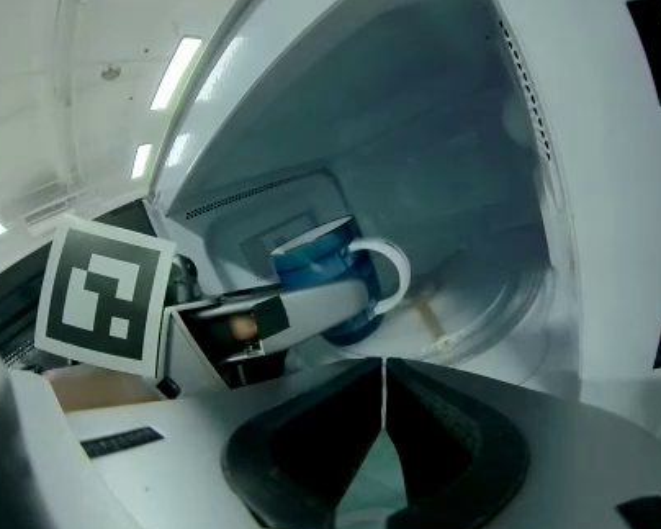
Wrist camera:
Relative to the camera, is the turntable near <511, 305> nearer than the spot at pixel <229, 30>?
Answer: nope
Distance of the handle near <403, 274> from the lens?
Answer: 15.4 centimeters
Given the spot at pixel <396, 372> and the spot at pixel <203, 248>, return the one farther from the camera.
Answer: the spot at pixel <203, 248>
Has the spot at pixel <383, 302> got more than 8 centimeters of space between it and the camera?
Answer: yep
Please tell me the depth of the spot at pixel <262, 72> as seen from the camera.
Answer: 7.5 centimeters
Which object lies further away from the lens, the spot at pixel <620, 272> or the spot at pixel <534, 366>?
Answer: the spot at pixel <534, 366>
